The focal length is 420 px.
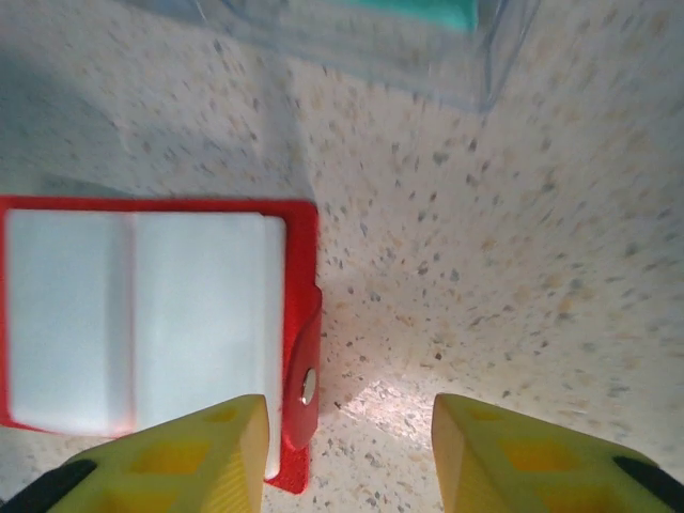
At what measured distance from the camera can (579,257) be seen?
0.372 ft

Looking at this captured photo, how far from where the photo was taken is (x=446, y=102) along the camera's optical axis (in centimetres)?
12.5

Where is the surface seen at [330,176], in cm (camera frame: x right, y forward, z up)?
(-0.4, 14.2, 2.8)

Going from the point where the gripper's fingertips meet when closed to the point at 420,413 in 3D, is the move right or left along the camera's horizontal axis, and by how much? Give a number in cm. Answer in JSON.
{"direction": "right", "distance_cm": 2.3}

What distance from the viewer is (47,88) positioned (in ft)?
0.660

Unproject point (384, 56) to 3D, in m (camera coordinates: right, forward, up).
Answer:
(0.013, 0.132, 0.065)

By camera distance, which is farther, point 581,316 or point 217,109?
point 217,109

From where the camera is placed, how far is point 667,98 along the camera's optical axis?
0.103 m

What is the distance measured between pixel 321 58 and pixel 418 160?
5.0cm

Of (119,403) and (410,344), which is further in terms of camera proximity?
(119,403)

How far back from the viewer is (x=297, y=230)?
14.6 centimetres

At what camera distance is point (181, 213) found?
0.160m

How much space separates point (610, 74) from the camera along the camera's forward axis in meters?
0.108

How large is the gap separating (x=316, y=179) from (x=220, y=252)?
0.045 m

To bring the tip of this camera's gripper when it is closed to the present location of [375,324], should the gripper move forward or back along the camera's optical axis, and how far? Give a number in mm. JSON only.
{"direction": "forward", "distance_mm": 46}

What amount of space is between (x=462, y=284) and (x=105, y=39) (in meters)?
0.185

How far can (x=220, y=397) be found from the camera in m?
0.158

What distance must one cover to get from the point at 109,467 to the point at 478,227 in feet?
0.346

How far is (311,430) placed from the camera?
0.487 feet

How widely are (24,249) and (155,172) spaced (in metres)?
0.069

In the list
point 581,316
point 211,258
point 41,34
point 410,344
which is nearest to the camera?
point 581,316

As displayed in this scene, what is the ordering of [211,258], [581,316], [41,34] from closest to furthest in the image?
[581,316]
[211,258]
[41,34]

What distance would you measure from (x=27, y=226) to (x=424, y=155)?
0.563ft

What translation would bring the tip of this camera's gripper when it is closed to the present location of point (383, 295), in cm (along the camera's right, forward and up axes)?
(1.2, 4.4, 2.3)

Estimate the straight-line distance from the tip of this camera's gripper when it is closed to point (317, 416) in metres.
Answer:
0.061

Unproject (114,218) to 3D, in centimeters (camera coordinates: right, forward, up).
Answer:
(-9.4, 17.0, 1.7)

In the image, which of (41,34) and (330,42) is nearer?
(330,42)
